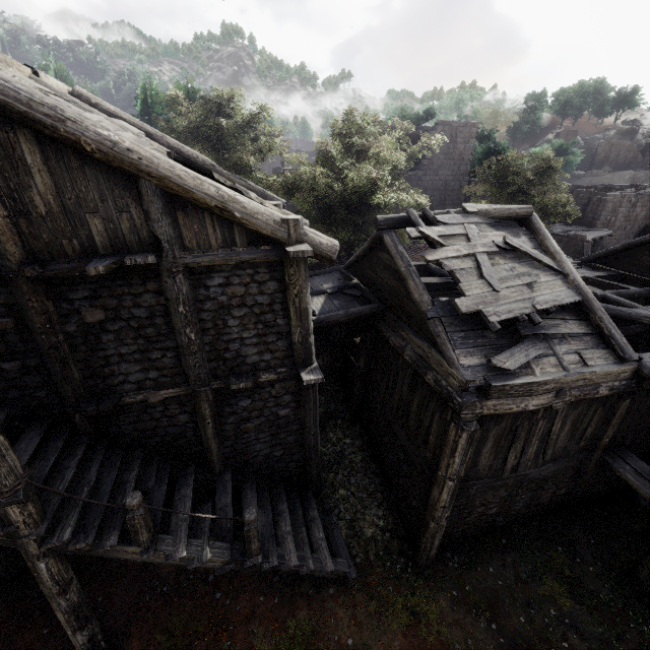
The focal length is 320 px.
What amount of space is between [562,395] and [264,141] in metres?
19.4

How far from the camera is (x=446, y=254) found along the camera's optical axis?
27.2ft

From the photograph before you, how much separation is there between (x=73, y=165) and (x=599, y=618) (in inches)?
580

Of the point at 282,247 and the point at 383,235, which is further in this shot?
the point at 383,235

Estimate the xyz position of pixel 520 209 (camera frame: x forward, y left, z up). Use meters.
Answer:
(10.15, -6.10, 3.60)

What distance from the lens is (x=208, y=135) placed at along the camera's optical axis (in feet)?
62.7

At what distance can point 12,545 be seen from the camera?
204 inches

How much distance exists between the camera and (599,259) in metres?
17.0

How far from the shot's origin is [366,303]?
38.0ft

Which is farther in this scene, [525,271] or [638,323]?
[638,323]

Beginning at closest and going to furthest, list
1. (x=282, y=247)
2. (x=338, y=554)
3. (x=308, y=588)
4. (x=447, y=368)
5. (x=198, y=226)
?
(x=198, y=226)
(x=282, y=247)
(x=447, y=368)
(x=308, y=588)
(x=338, y=554)

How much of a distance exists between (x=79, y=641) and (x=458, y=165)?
3448 centimetres

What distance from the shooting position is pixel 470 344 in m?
7.71

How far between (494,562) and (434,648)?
9.07ft

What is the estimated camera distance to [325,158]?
16188 millimetres

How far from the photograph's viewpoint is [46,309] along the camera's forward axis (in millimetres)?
5840

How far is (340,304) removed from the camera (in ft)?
38.3

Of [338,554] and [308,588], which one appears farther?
[338,554]

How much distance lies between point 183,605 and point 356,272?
11202 mm

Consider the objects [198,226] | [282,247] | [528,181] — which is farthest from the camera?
[528,181]

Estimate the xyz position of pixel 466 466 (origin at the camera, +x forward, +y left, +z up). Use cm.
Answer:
(796, -347, -347)

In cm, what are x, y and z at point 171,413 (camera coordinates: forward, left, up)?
(746, 353, -204)

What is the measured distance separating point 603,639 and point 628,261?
15731mm
